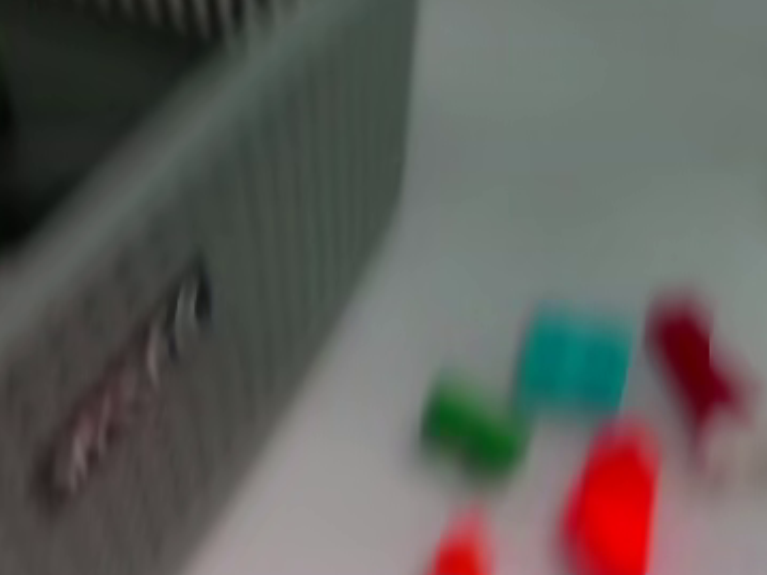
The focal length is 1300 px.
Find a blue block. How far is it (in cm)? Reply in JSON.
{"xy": [573, 353], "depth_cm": 38.3}
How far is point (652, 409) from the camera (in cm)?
37.5
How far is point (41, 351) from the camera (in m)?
0.228
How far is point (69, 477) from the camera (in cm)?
25.4
